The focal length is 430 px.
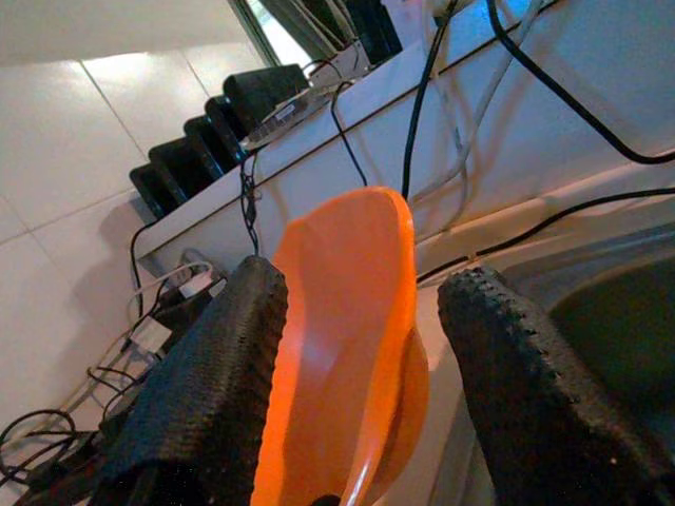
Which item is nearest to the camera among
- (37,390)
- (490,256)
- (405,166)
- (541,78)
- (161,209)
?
(541,78)

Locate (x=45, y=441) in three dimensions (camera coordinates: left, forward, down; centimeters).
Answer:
(41.1, 58.9, 27.5)

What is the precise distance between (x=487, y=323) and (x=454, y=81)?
1.270 ft

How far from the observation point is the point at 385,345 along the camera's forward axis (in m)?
0.117

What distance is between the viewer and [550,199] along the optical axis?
0.431 m

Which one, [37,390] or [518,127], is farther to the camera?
[37,390]

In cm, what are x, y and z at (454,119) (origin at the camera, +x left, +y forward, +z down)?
(-12.0, 43.1, -13.0)

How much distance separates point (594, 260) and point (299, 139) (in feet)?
1.118

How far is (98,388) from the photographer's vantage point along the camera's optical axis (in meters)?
0.662

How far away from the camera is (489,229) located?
0.469 meters

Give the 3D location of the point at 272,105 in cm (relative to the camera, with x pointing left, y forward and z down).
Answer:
(9.6, 62.2, -20.8)

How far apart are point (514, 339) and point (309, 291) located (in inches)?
7.92

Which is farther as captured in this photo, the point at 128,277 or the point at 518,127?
the point at 128,277

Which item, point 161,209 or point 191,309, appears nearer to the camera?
point 191,309

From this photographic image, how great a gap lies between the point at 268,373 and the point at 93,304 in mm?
771

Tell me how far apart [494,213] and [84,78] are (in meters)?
0.822

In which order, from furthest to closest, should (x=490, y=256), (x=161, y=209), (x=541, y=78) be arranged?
(x=161, y=209), (x=490, y=256), (x=541, y=78)

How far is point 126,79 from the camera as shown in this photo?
0.895 metres

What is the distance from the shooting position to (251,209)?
53.3 centimetres

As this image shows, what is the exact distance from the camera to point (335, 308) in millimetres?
248

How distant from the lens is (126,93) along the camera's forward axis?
88.7cm

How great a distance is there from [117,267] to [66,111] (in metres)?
0.311

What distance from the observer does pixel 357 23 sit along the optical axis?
48.5cm
